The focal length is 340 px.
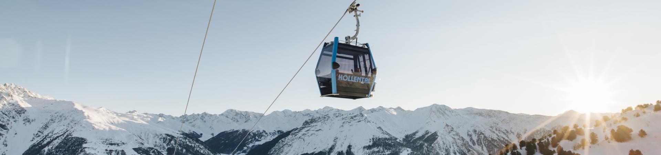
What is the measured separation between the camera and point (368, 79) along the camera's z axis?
22828 mm

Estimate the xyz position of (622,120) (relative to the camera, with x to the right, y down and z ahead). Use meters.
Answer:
(18.63, 2.71, 21.41)

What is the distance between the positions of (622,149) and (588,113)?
8.22 meters

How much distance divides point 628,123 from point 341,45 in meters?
17.9

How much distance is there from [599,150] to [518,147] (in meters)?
5.12

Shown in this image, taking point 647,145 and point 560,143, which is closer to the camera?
point 647,145

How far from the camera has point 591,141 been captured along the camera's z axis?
1919cm

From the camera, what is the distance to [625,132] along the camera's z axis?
18.3 metres

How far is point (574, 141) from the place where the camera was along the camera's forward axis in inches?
802

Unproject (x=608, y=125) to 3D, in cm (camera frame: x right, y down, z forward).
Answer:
(1742, 303, 2100)

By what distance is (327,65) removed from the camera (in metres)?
21.7

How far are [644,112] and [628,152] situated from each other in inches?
305

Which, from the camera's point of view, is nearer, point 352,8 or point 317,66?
point 352,8

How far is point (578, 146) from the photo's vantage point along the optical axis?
1934cm

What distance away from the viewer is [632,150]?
651 inches

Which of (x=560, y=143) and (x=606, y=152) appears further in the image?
(x=560, y=143)

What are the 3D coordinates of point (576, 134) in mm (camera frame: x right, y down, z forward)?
(15414, 3554, 21062)

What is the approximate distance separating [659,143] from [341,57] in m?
16.9

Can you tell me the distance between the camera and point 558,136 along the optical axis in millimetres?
21641

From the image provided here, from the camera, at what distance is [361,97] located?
23125mm

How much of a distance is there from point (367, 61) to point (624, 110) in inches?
775
